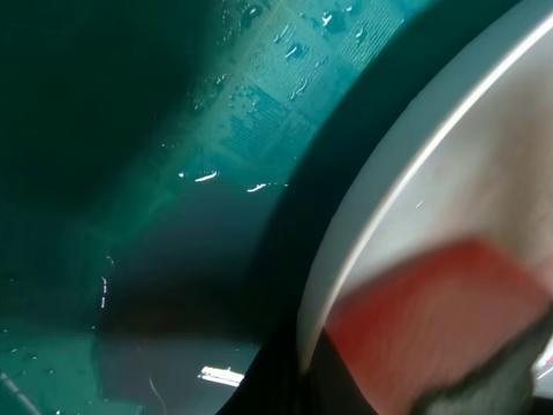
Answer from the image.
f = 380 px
distance camera to the spot at (532, 242): 11.5 centimeters
line length the spot at (150, 210) to the spot at (292, 22): 4.1 centimeters
the spot at (358, 338) distance to camera: 9.3 centimeters
depth to the spot at (216, 68): 6.2 centimeters
depth at the spot at (199, 68): 6.1 centimeters
